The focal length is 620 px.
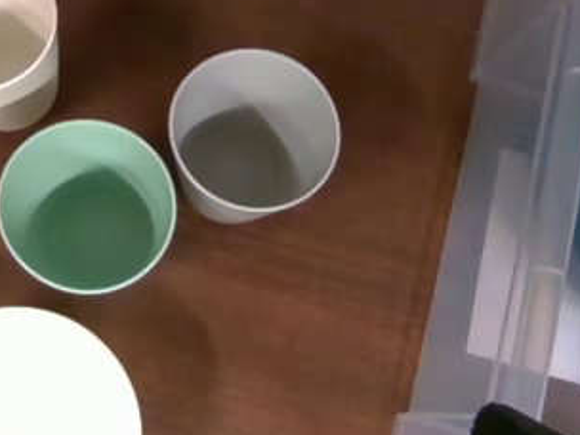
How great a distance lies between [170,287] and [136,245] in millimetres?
31

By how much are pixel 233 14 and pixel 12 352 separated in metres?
0.238

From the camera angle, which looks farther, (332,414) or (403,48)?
(403,48)

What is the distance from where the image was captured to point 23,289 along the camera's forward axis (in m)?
0.323

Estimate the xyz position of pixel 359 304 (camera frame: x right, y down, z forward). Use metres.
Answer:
(0.038, 0.050, 0.364)

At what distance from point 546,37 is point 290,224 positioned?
0.509 ft

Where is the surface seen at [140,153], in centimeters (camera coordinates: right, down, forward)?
(-6.9, -2.9, 27.8)

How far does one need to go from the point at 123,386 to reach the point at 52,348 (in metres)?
0.046

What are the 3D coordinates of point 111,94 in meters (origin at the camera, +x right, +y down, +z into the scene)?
(-0.106, -0.073, 0.356)

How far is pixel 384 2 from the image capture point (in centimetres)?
40.8

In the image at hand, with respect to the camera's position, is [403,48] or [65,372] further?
[403,48]

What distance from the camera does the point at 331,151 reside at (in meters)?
0.290

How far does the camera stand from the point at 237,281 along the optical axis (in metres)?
0.351

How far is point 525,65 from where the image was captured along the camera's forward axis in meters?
0.325

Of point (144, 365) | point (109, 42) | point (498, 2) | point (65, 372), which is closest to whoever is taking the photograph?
point (65, 372)

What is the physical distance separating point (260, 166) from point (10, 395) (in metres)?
0.187

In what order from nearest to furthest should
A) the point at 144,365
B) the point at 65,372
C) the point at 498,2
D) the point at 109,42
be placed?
the point at 65,372
the point at 144,365
the point at 109,42
the point at 498,2

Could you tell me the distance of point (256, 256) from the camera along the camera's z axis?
14.03 inches

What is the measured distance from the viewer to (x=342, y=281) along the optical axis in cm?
36.5

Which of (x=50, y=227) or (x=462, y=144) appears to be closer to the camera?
(x=50, y=227)

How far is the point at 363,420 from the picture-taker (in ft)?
1.152

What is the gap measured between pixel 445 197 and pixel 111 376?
221 mm

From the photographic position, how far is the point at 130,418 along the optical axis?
0.281 metres
